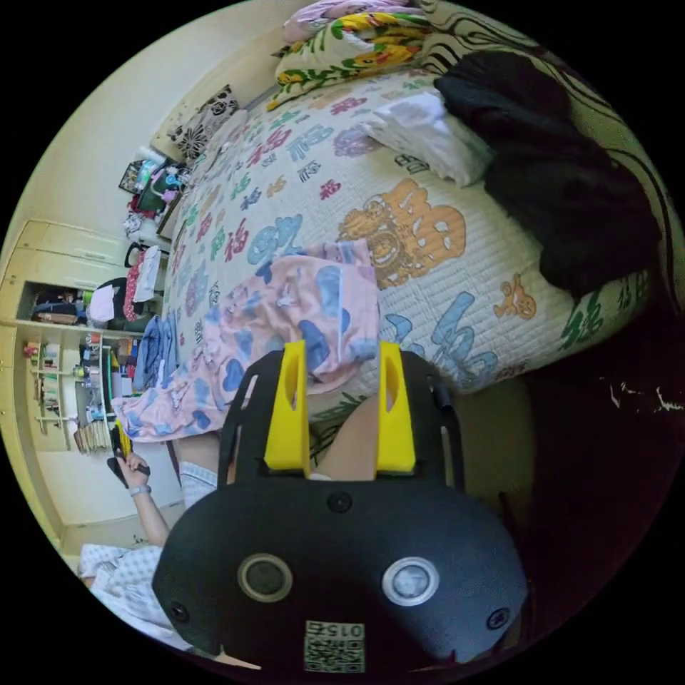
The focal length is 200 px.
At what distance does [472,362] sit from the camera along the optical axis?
0.182 meters

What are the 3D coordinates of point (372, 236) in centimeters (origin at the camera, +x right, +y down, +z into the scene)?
(3.5, -13.7, 22.3)

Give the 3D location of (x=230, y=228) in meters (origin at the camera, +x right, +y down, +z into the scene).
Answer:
(-0.276, -0.289, 0.392)

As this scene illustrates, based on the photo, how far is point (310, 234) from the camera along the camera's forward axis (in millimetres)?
269

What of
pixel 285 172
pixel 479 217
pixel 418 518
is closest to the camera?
pixel 418 518

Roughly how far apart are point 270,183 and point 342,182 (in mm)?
208

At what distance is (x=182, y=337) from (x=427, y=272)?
0.633 metres

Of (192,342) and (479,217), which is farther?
(192,342)

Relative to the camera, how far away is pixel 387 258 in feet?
0.701

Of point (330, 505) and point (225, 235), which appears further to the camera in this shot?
point (225, 235)

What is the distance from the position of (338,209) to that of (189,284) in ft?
1.735

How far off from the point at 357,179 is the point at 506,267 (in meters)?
0.238

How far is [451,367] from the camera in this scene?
7.48 inches

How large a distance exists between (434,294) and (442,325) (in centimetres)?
3.4

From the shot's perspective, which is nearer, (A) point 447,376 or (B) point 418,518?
(B) point 418,518

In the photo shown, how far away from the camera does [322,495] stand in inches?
1.78

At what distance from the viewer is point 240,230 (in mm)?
364

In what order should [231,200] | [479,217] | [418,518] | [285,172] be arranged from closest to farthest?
1. [418,518]
2. [479,217]
3. [285,172]
4. [231,200]

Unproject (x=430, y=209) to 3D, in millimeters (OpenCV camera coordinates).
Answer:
(103, -162, 190)

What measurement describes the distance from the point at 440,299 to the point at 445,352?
53mm

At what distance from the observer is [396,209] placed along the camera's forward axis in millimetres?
209

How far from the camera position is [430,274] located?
0.191 meters

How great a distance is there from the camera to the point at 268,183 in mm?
338
